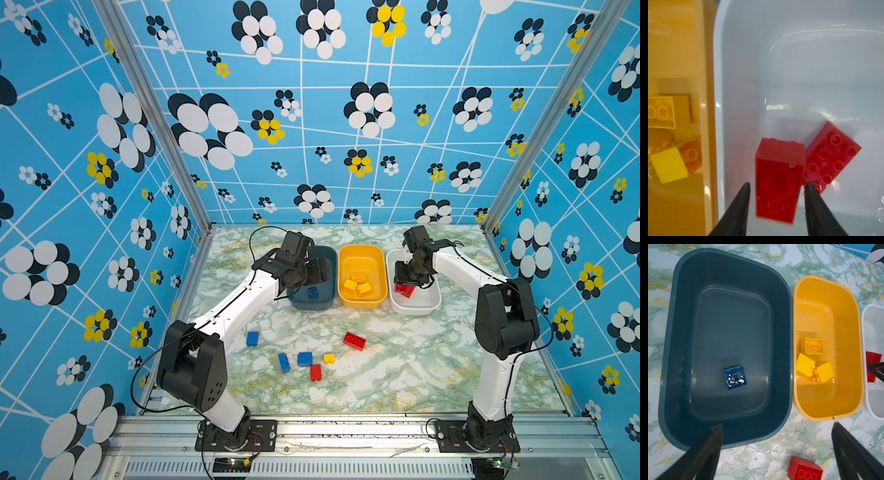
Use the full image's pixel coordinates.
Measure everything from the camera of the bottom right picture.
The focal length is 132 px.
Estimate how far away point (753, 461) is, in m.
0.236
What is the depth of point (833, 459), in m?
0.302
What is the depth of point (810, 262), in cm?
33.4
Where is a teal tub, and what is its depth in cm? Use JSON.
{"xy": [677, 346], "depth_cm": 17.0}
